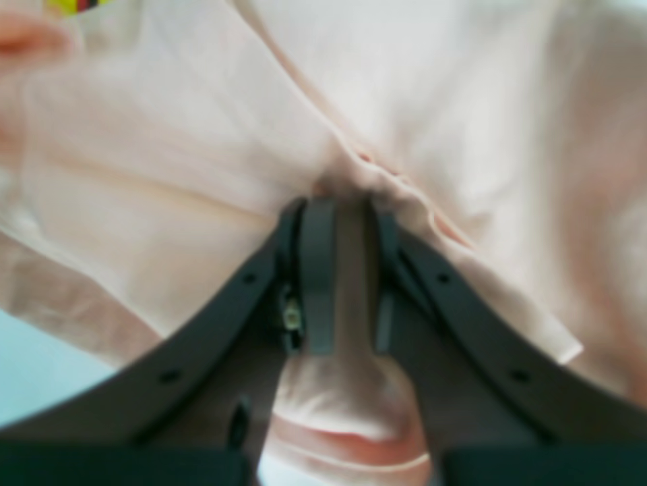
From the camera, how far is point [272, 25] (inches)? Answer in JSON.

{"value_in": 4.7}

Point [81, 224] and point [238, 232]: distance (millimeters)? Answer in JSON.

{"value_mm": 63}

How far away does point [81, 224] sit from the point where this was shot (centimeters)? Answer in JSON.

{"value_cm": 14.8}

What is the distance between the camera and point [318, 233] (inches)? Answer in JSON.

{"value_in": 3.9}

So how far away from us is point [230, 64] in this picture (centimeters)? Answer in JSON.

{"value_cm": 12.4}

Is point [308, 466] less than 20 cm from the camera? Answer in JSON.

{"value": true}

